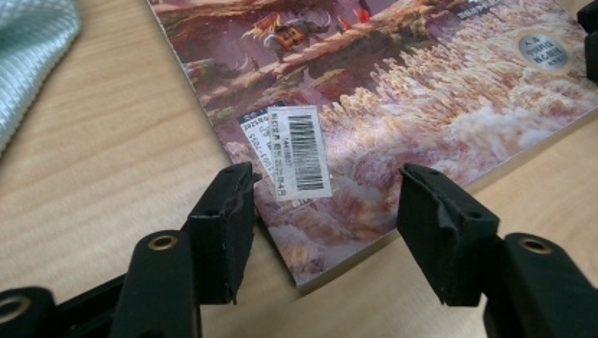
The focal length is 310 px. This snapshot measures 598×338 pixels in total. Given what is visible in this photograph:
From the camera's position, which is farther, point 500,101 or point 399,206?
point 500,101

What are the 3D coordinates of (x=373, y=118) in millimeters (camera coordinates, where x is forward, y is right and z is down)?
(114, 27, -18)

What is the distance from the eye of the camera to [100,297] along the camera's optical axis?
0.062m

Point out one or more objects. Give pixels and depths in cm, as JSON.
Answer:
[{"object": "white barcode sticker", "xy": [300, 151], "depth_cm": 10.2}]

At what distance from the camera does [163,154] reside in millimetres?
117

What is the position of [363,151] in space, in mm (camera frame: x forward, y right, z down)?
(105, 22, -6)

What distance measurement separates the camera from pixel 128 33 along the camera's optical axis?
0.473 feet

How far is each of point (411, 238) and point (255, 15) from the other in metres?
0.116

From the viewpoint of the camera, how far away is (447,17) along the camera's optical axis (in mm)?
157

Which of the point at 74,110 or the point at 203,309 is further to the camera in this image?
the point at 74,110

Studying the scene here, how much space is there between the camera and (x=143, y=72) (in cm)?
13.4

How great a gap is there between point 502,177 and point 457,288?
0.065 metres

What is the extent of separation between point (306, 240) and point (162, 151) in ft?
0.219

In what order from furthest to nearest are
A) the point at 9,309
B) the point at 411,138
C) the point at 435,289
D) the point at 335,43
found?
1. the point at 335,43
2. the point at 411,138
3. the point at 435,289
4. the point at 9,309

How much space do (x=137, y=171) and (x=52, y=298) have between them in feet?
0.214

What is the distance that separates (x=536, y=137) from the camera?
0.127 m

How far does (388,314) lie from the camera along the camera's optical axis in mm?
98

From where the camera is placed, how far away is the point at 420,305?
10.0cm
